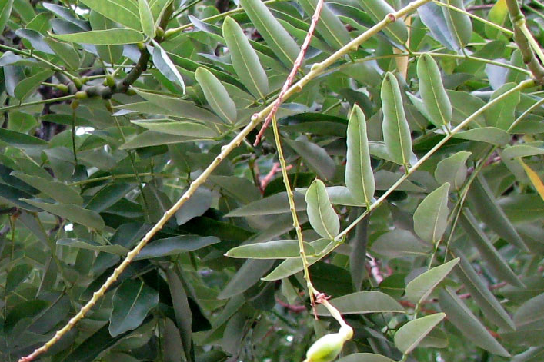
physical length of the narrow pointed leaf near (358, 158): 3.5 cm
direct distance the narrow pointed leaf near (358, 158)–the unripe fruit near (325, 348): 9.3 cm
